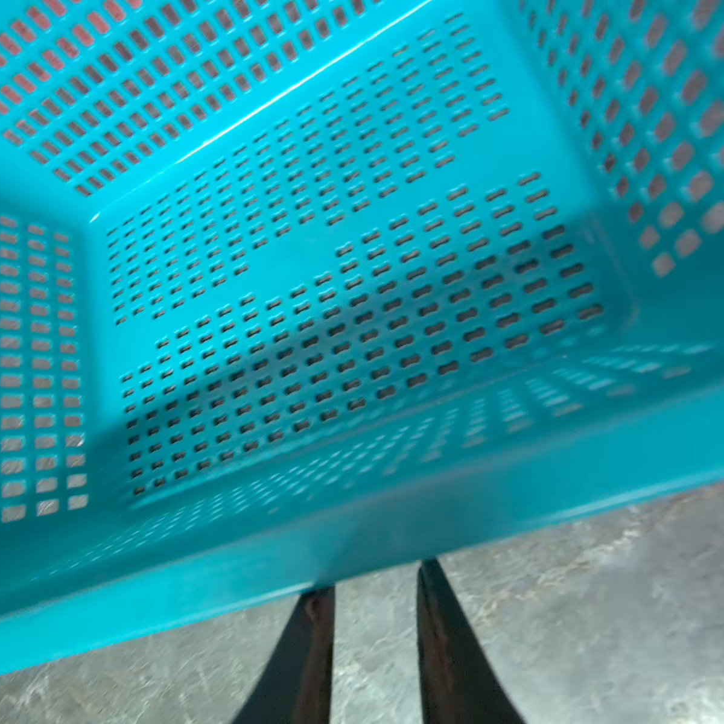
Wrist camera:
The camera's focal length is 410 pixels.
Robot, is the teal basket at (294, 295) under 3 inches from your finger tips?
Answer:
Nope.
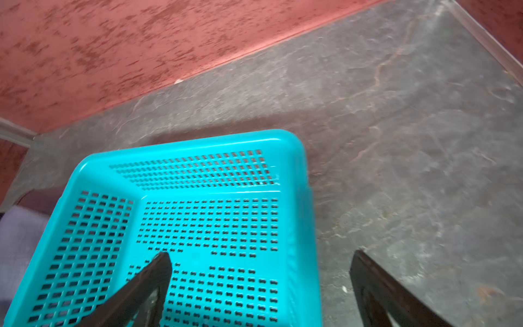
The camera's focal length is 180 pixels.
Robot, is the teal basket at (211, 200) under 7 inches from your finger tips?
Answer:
Nope.
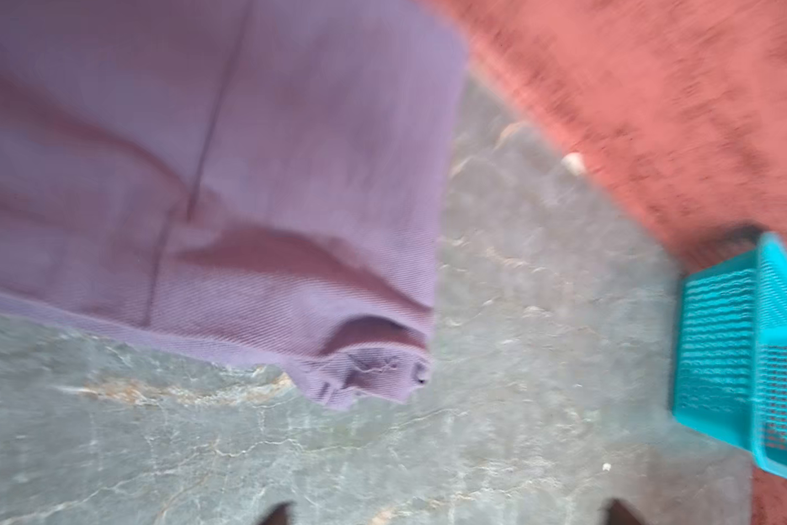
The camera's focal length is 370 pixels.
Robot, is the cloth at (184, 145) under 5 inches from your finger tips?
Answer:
Nope.
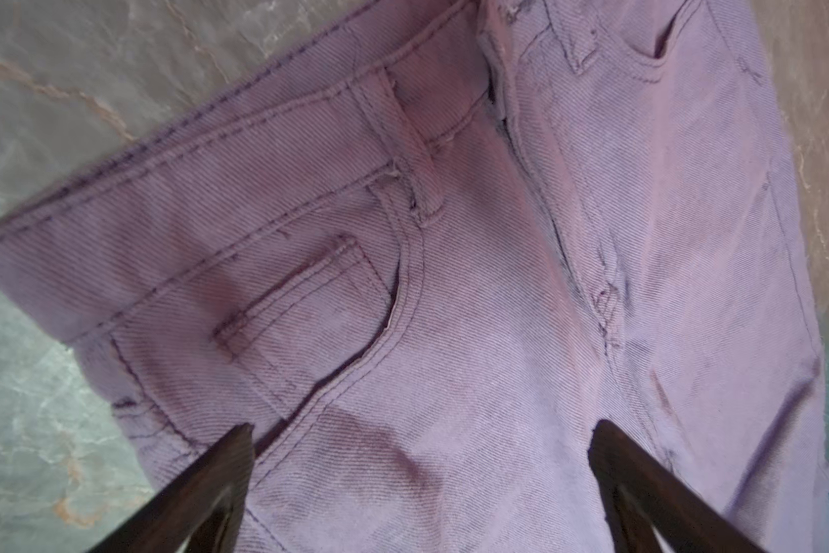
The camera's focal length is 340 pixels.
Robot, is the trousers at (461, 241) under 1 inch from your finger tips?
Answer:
Nope.
